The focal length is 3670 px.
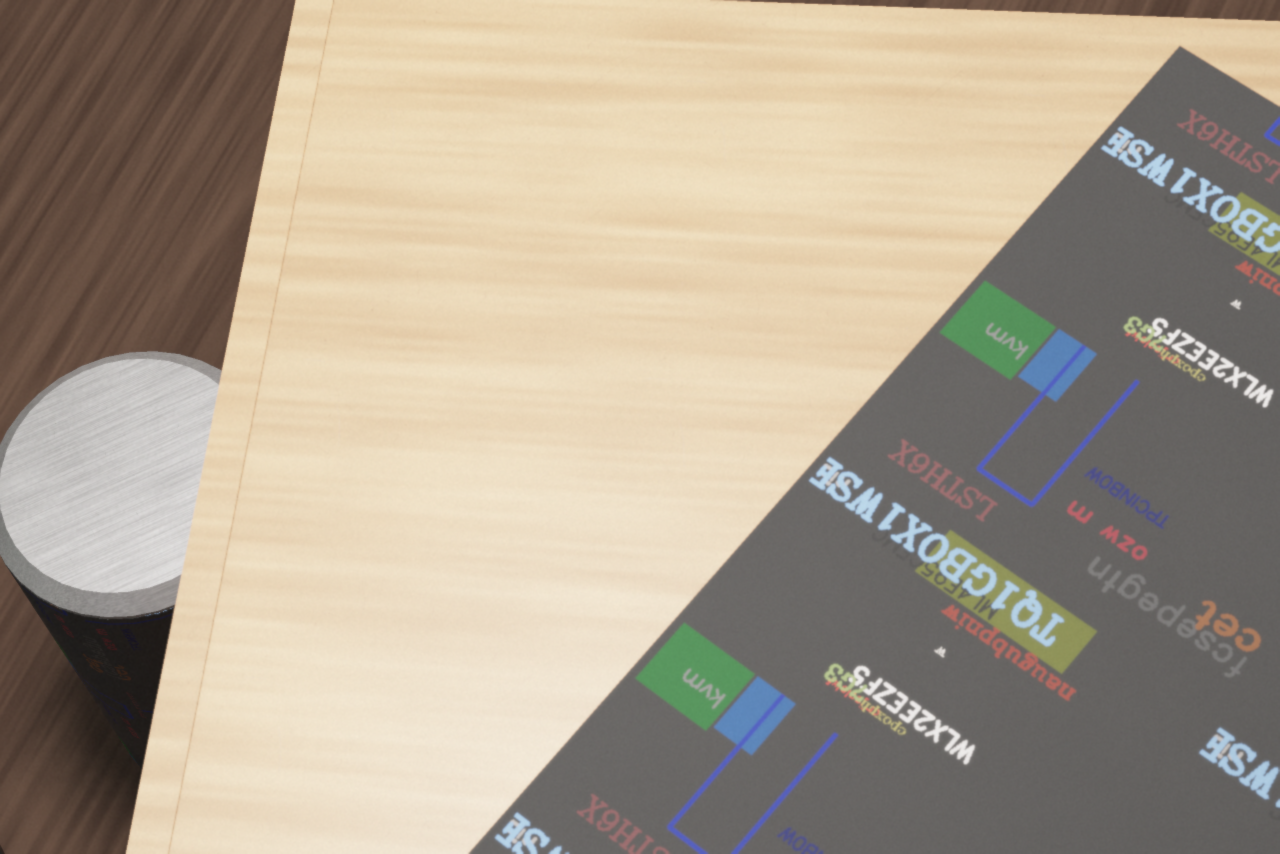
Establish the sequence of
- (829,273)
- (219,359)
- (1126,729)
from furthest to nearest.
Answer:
(219,359), (829,273), (1126,729)

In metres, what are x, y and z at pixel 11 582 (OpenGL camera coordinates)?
(-0.162, -0.040, -0.945)

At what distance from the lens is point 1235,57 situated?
641mm

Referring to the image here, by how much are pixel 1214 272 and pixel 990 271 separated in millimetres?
37

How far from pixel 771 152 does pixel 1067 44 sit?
0.183ft

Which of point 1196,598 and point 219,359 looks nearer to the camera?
point 1196,598

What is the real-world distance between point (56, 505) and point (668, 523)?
24.1cm

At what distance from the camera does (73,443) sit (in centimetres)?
82.0

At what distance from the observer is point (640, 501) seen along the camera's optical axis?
61.6 centimetres

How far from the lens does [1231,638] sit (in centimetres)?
57.8

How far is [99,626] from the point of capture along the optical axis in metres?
0.81

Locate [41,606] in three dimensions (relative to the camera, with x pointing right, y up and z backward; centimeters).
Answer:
(-13.3, -4.0, -81.6)

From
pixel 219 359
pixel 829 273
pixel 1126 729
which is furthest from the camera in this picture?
pixel 219 359

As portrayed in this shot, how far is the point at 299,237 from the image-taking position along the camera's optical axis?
64.8 centimetres

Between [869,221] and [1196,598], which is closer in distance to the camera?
[1196,598]

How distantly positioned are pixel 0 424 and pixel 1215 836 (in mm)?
482

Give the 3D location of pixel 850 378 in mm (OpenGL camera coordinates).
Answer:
(36, 8, -621)

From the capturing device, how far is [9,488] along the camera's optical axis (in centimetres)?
81.7

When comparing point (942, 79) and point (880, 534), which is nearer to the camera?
point (880, 534)

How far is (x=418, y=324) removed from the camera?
0.64 m

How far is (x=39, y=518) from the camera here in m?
0.81

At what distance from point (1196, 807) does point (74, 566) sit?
320mm

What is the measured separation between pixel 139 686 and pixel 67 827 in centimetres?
8.7
